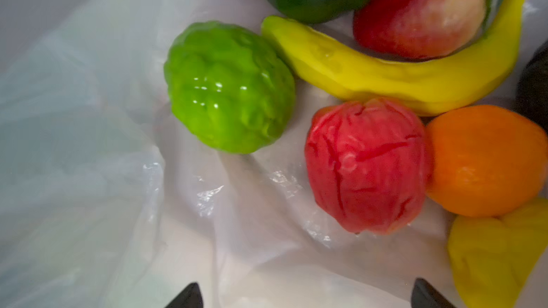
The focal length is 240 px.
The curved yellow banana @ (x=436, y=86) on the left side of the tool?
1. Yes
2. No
2.

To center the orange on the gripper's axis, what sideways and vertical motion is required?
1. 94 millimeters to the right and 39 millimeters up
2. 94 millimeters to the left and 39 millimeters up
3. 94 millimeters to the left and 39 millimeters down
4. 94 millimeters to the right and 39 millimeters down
1.

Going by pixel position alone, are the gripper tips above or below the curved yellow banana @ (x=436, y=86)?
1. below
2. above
1.

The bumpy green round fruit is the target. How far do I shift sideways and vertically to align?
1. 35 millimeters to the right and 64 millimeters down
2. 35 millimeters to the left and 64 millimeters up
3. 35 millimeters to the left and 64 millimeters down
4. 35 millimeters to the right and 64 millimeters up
2.

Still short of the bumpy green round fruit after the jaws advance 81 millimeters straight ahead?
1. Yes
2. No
2.

